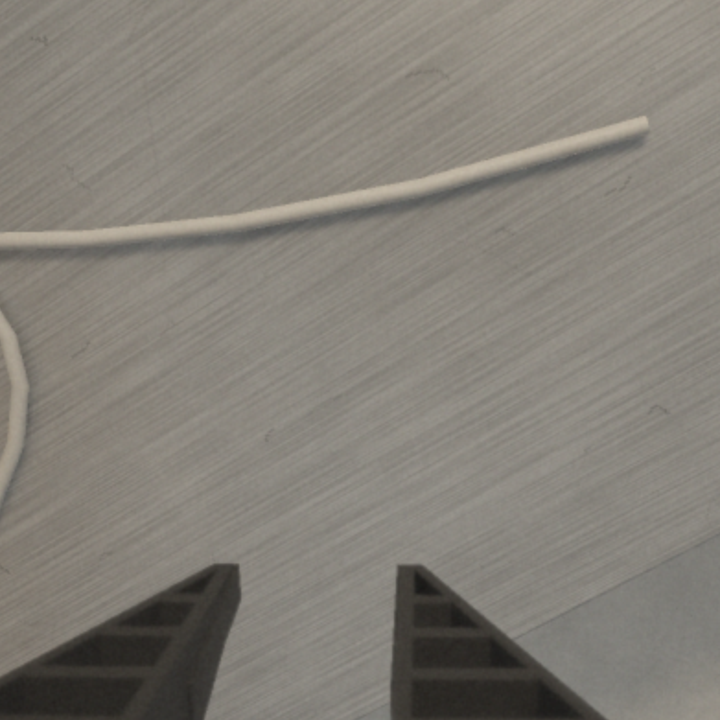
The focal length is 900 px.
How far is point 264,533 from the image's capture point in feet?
0.895

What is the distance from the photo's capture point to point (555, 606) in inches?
10.68

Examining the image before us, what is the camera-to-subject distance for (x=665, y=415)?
0.254m

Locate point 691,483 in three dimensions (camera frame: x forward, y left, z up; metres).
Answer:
(0.258, -0.098, -0.036)

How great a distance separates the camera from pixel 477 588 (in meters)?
0.272

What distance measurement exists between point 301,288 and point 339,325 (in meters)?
0.015

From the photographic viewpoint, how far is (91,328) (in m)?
0.261

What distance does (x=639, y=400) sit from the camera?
25.3 cm

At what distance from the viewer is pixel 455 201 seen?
0.244 m

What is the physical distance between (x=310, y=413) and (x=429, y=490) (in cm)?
4.2

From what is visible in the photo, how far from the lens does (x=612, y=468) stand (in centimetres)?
25.9

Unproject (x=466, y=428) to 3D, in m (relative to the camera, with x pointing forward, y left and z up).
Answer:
(0.259, -0.031, -0.020)

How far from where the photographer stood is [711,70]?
23.1 centimetres

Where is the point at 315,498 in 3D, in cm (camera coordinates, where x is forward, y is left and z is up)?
(26.9, 1.3, -4.1)
